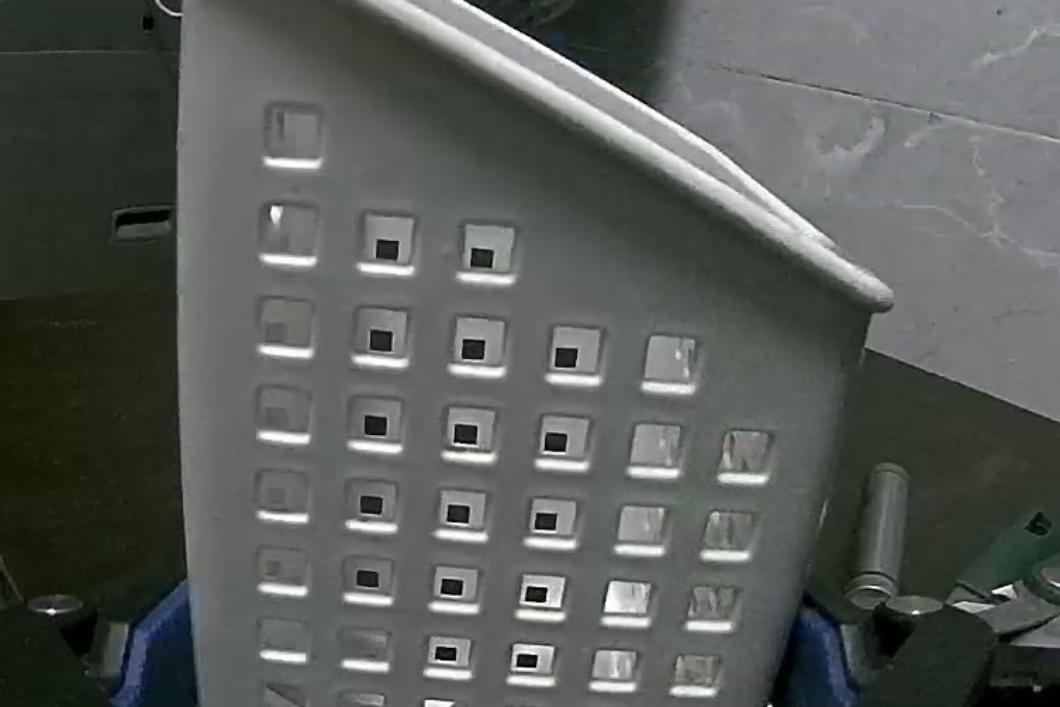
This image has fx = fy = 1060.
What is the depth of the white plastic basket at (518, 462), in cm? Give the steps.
True size ~ 6.9 cm
Edges: (179, 375), (858, 364)
Apparent size = sqrt((858 - 179)**2 + (375 - 364)**2) = 679 px
Distance from the camera = focal length * true size / apparent size = 1060 * 6.9 / 679 = 10.8 cm
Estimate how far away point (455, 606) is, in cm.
11.3
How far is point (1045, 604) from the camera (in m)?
0.28
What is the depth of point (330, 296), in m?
0.10
